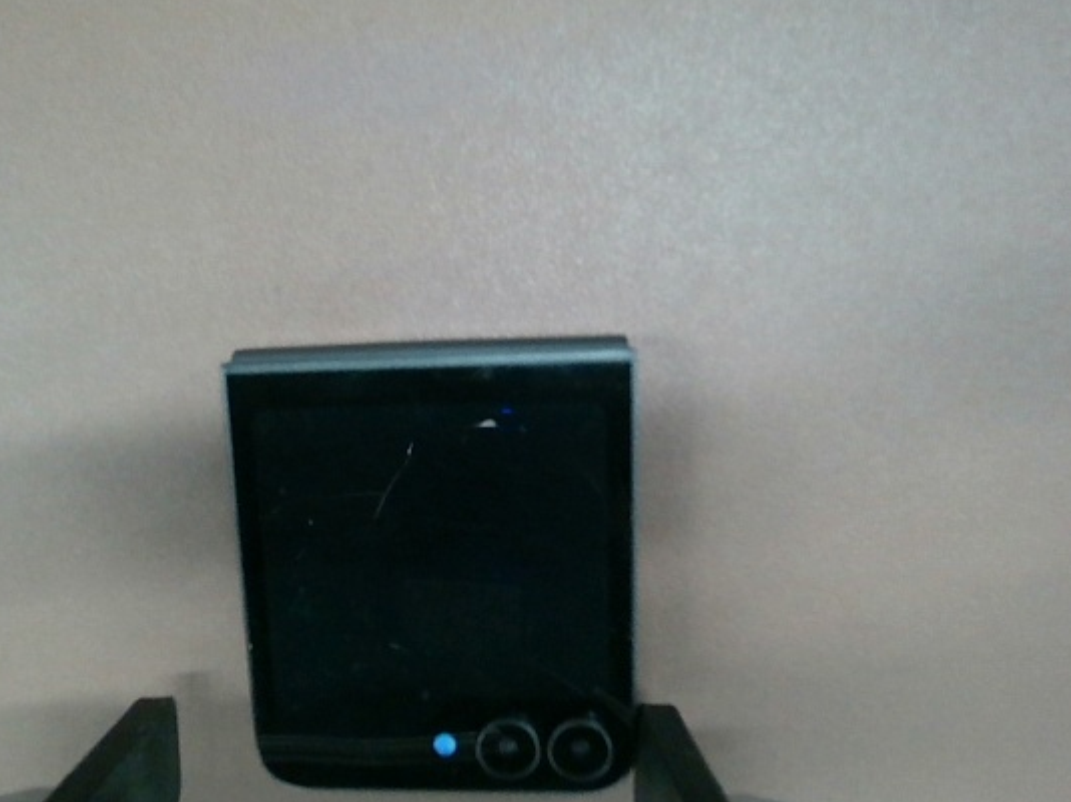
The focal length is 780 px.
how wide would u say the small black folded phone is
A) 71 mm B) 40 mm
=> A
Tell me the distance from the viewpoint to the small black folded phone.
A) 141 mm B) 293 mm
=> A
